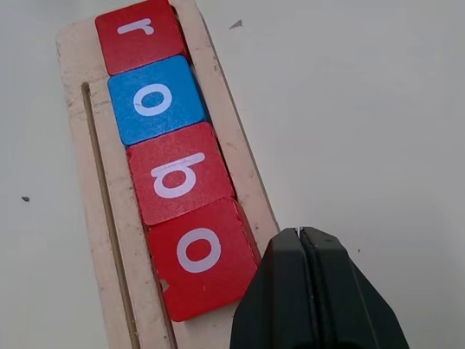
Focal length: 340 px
The span of the blue block from edge to edge is 2.9 cm.
